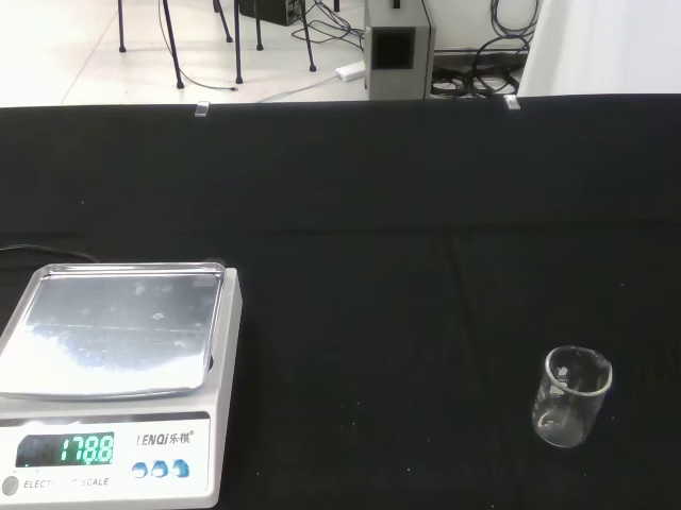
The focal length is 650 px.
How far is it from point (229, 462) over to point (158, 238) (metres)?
0.3
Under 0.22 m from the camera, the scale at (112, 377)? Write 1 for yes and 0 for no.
0
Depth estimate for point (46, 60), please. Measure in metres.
2.7
